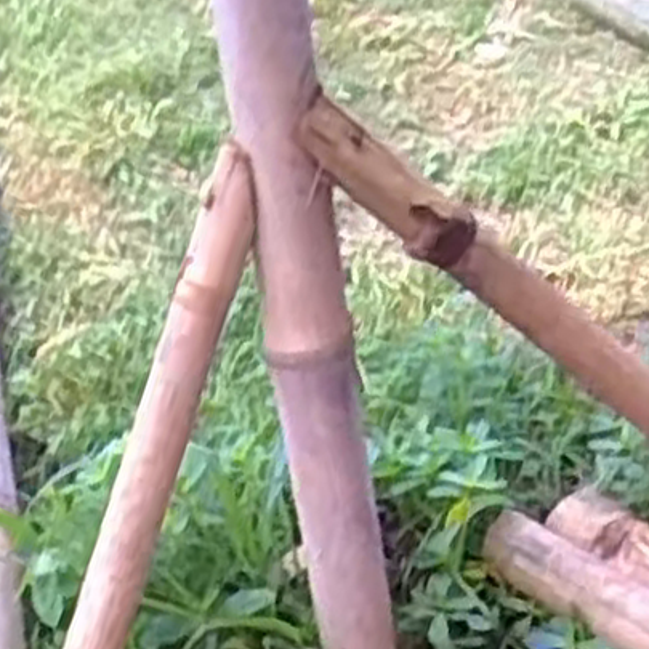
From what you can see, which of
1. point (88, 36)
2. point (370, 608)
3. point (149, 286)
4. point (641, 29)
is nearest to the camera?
point (370, 608)

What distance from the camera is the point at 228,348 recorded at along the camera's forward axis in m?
1.312

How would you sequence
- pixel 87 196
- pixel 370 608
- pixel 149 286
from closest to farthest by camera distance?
1. pixel 370 608
2. pixel 149 286
3. pixel 87 196

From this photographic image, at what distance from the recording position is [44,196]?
5.683ft

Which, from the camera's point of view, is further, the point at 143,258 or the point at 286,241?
the point at 143,258

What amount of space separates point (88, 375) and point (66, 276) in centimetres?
27.9

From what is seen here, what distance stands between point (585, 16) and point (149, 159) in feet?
2.535

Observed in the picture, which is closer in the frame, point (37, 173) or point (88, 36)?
point (37, 173)

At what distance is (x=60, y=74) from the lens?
7.124 feet

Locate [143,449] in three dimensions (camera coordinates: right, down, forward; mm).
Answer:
(-116, 80, 792)

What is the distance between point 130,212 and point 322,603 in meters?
0.914

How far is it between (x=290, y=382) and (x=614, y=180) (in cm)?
91.9

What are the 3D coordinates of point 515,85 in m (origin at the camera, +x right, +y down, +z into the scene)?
(0.291, -0.362, 1.897)

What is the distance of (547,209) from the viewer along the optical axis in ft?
5.138

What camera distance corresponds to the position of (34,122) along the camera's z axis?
1982mm

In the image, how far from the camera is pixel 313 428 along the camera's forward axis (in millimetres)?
820

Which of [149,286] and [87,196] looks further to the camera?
[87,196]

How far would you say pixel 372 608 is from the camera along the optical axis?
89.3 centimetres

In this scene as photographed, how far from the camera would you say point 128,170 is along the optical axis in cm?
178.4

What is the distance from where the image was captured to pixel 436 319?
1.351m

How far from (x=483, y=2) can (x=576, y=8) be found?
0.203m

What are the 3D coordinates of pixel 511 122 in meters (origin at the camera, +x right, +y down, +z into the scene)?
(0.273, -0.293, 1.810)

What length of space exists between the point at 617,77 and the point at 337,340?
3.984ft
